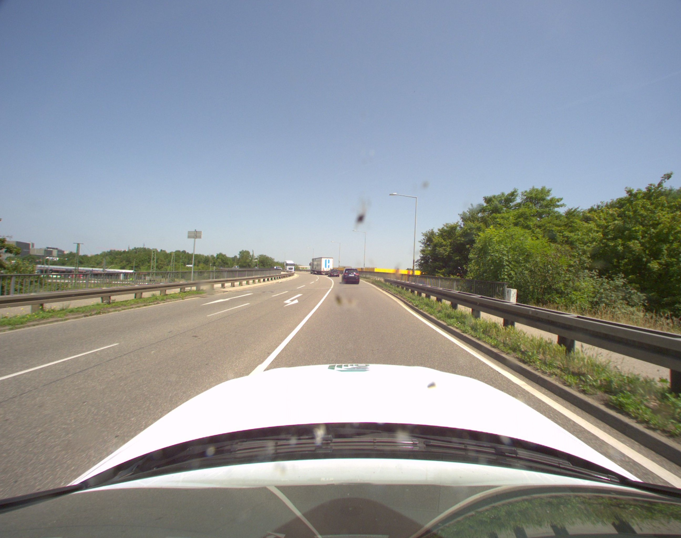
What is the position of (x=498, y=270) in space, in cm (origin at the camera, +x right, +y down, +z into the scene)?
(627, 12, 1044)

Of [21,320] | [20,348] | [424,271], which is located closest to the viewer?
[20,348]

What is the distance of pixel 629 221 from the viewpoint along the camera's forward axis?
9994 millimetres

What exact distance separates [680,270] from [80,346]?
16.5 metres

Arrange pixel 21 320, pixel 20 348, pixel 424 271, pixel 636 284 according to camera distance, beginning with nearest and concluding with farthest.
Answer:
pixel 20 348 → pixel 21 320 → pixel 636 284 → pixel 424 271

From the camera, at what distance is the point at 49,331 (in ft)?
20.6

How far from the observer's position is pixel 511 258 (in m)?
10.3

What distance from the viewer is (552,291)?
870cm

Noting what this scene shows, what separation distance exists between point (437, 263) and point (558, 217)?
398 inches

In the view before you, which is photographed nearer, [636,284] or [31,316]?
[31,316]

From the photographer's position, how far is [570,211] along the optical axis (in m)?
21.4

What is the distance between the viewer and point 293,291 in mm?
17384

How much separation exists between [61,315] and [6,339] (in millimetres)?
2111

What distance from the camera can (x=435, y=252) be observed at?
22564 millimetres

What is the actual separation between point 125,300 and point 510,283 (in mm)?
15432

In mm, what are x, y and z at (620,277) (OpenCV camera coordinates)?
(9480, 350, 8773)

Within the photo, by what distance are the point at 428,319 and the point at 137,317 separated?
29.9ft

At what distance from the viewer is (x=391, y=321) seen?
7445mm

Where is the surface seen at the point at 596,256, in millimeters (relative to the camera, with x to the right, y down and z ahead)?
(11274, -484, 11431)

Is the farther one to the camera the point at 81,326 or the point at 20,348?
the point at 81,326

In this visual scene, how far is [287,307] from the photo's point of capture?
10.3m

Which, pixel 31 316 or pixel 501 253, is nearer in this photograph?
pixel 31 316

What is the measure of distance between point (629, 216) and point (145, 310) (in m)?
18.6
